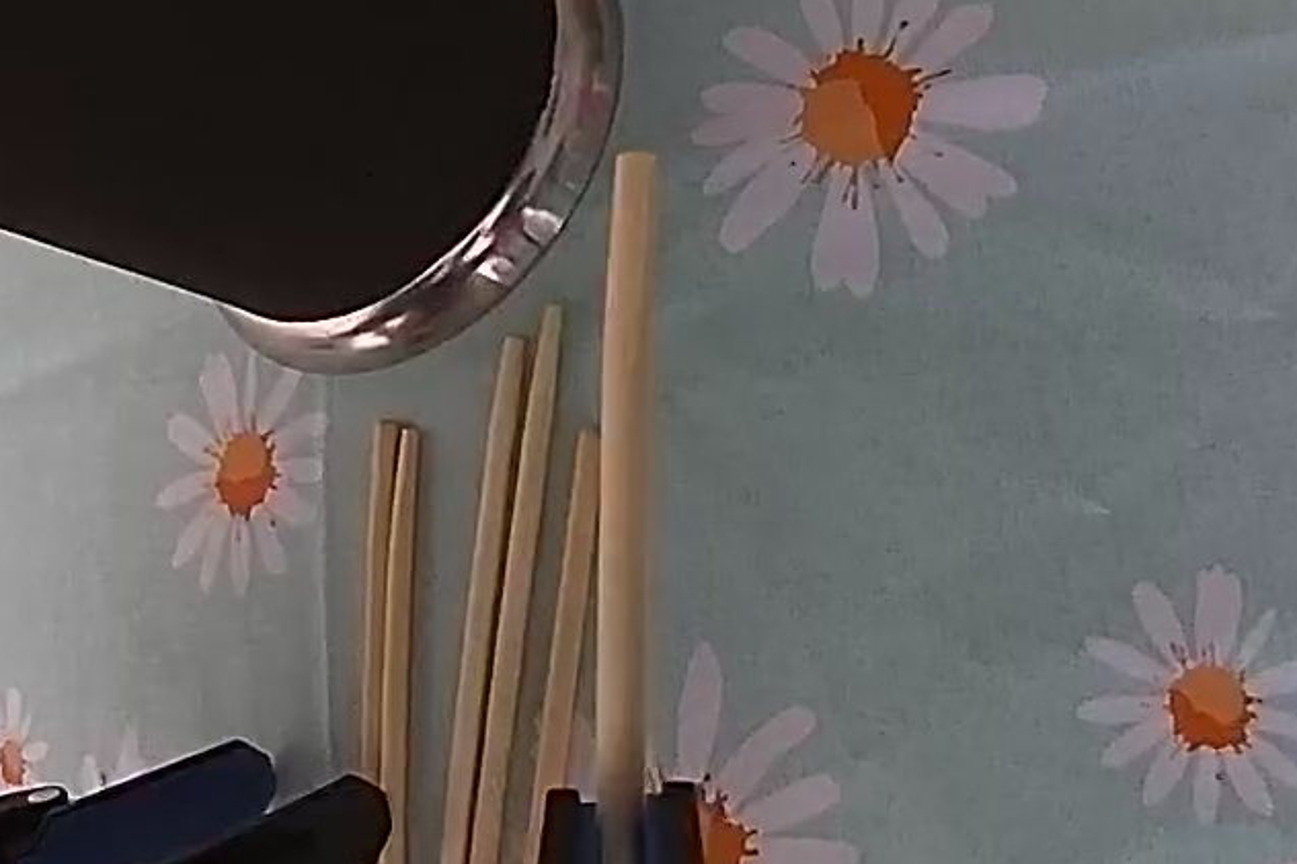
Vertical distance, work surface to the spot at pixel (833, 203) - 0.0 cm.
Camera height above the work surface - 19.5 cm.
